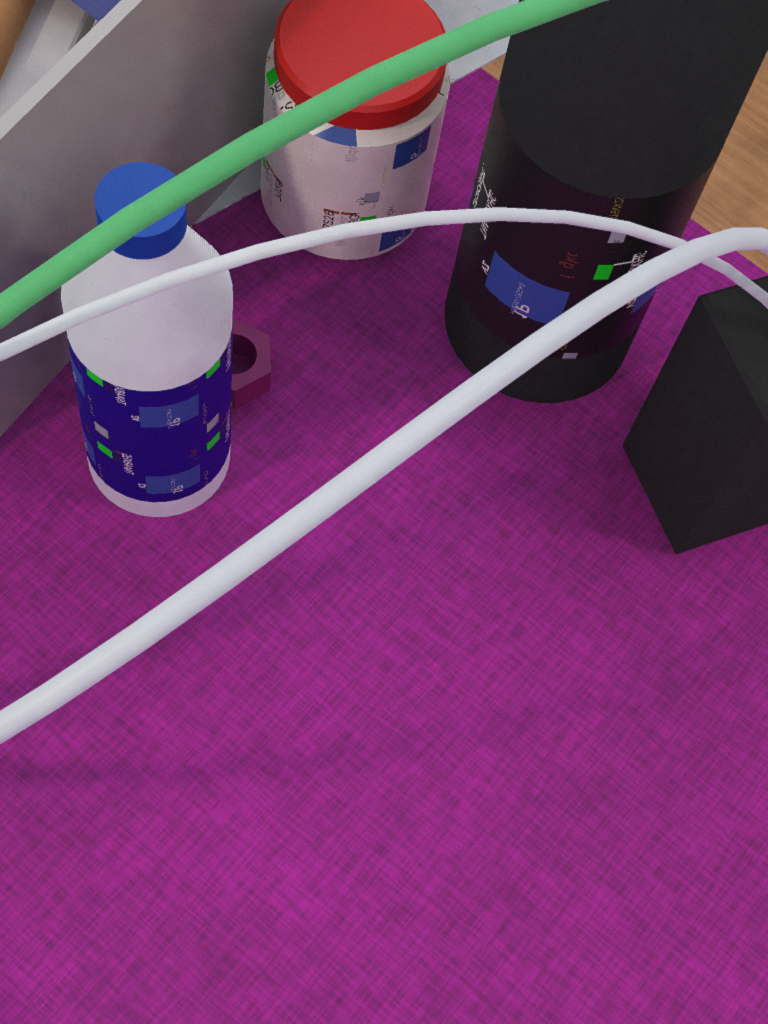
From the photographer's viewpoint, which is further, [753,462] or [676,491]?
[676,491]

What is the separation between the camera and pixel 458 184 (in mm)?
758

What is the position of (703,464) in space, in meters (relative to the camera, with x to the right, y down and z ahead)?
(0.129, -0.019, 0.631)

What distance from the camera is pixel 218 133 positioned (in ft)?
2.286

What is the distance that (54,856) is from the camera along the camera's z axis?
0.605 meters

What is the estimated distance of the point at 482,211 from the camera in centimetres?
45.3

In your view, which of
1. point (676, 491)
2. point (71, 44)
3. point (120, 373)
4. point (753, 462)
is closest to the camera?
point (120, 373)

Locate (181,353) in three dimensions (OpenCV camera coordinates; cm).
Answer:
(-7.2, -5.6, 55.4)

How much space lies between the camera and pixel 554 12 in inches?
14.61

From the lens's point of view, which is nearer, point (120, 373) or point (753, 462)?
point (120, 373)

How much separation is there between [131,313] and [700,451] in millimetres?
236

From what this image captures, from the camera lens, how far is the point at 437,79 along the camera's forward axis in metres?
0.645

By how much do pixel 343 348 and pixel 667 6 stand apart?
260 mm

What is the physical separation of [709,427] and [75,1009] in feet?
1.076

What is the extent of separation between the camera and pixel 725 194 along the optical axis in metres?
1.592

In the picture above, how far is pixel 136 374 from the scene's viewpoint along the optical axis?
1.834 ft

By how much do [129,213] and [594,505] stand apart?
0.372 metres
